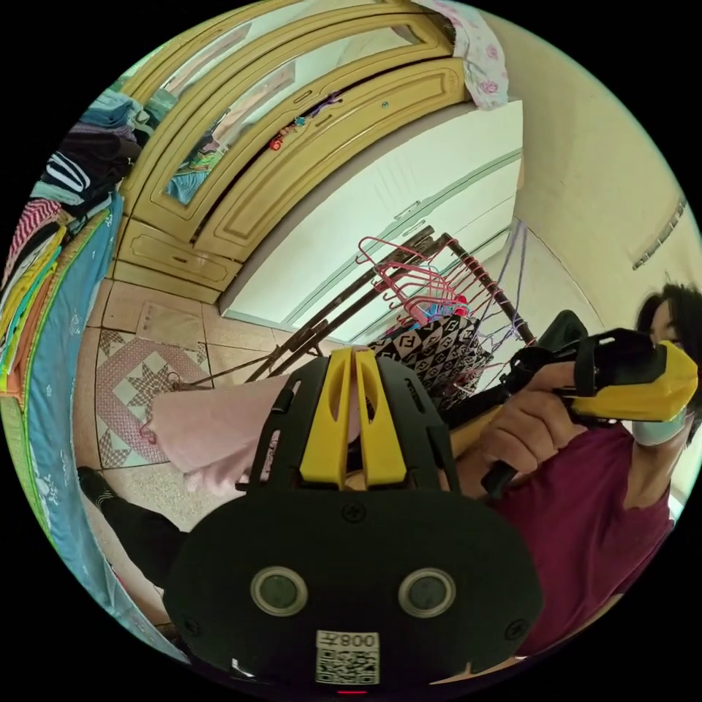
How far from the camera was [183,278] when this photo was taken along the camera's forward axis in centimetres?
134.5

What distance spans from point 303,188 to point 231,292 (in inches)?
45.02

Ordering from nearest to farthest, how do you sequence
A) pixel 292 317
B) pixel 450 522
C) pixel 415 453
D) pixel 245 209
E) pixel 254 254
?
1. pixel 450 522
2. pixel 415 453
3. pixel 245 209
4. pixel 254 254
5. pixel 292 317

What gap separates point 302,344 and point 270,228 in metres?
1.040

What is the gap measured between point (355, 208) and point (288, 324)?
5.226ft

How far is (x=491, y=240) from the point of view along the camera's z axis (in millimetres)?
3262

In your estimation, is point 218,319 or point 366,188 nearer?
point 366,188

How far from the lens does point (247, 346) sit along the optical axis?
1.946m

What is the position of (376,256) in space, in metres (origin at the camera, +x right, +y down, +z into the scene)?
(0.257, -1.097, 2.070)

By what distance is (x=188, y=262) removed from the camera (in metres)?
1.248

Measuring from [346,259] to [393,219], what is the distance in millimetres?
668

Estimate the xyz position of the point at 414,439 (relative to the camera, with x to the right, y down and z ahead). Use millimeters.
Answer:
(23, 30, 72)

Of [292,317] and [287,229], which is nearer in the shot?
[287,229]

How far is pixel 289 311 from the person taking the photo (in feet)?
7.731

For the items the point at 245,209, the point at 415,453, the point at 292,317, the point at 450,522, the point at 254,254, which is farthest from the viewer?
the point at 292,317

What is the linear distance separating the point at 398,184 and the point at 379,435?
2.154 metres

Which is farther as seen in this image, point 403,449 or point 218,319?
point 218,319

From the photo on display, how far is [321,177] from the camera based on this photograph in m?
1.207

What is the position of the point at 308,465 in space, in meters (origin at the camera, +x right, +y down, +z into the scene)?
(-0.015, 0.037, 0.064)

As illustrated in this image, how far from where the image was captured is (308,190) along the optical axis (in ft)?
4.166

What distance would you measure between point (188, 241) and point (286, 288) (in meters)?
1.054

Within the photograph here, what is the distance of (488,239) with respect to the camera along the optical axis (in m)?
3.210

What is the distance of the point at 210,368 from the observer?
148.1 centimetres
